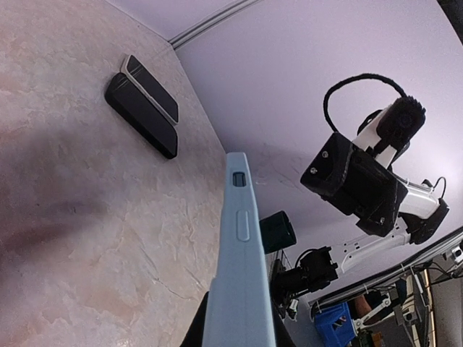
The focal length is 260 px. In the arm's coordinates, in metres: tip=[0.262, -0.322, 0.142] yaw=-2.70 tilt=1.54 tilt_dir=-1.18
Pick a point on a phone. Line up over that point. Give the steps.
Phone: pixel (132, 68)
Spot straight below the gripper: (71, 335)
Error right in the image ≈ -0.135 m (measured parallel to the ground, though from here the point appears right of the landing spot)
Error up in the image ≈ 0.363 m
Image right, in the arm's axes = (cos(yaw), sin(yaw)) = (cos(-2.70), sin(-2.70)) = (-0.904, -0.427)
Image up, in the arm's axes = (-sin(yaw), cos(yaw)) = (0.427, -0.904)
Move = error right · image right + error up · image up = -0.135 · (-0.904, -0.427) + 0.363 · (0.427, -0.904) = (0.277, -0.271) m
Goal = tip + move = (0.262, -0.322) + (0.277, -0.271) = (0.539, -0.593) m
Distance to move = √(0.277² + (-0.271)²) = 0.388 m
Lined up before the move (within 0.02 m)? 0.388 ≥ 0.02, so no
